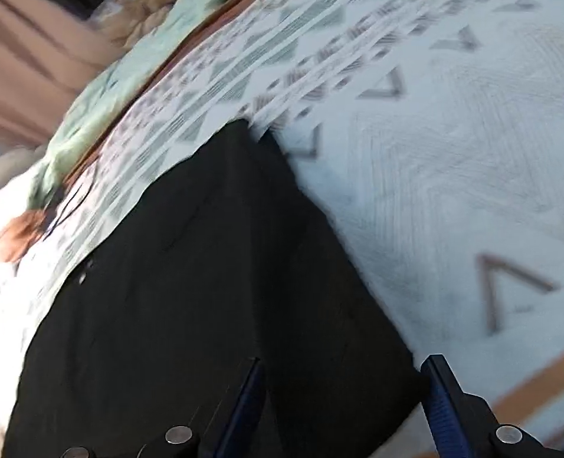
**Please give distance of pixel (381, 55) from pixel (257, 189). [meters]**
about 0.182 meters

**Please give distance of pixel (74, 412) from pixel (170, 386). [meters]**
about 0.163 meters

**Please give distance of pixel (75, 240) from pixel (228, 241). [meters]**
about 0.529 meters

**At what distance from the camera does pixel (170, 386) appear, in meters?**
about 0.212 meters

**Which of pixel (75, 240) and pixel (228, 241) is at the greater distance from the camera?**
pixel (75, 240)

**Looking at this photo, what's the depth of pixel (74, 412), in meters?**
about 0.278 meters

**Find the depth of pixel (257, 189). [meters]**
about 0.247 meters

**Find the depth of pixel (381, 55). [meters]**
about 0.306 meters

